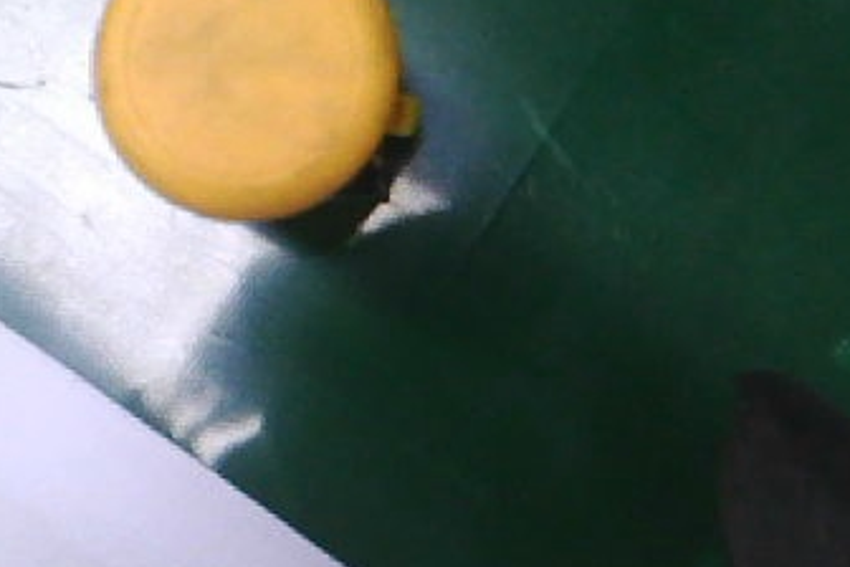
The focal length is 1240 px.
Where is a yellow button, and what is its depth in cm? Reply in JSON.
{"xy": [249, 41], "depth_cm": 13.3}
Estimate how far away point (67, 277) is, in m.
0.23
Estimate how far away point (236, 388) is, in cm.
22.2
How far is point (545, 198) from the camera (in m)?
0.22
